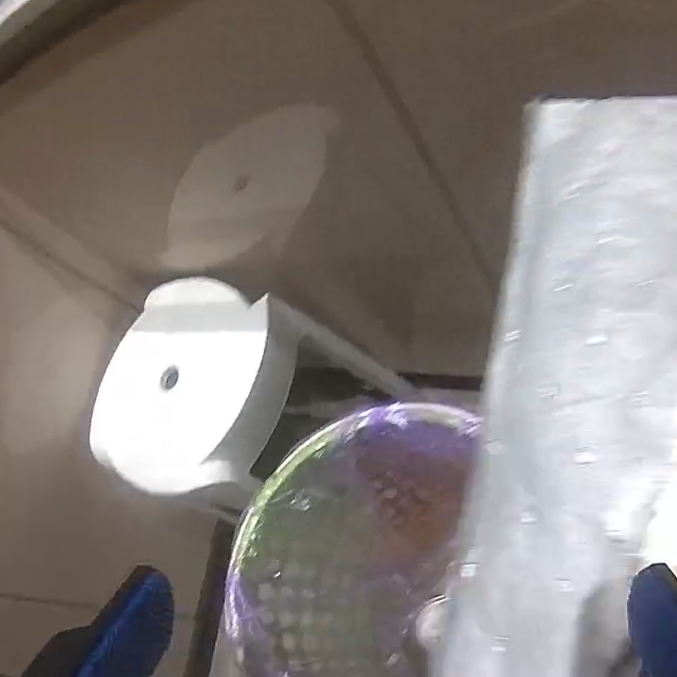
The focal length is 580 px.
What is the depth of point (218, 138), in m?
0.450
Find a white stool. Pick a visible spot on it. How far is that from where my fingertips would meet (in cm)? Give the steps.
Where the fingertips would meet: at (403, 571), depth ~ 12.9 cm
White stool: at (193, 388), depth ~ 66.8 cm
Ahead = object depth - fingertip depth = 66.8 - 12.9 = 53.9 cm
Right of the fingertips ~ -24.7 cm
Down from the fingertips ~ -6.3 cm
Total distance = sqrt(ahead**2 + right**2 + down**2) = sqrt(53.9**2 + (-24.7)**2 + (-6.3)**2) = 59.6 cm
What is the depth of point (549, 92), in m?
0.338
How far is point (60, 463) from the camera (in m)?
0.707
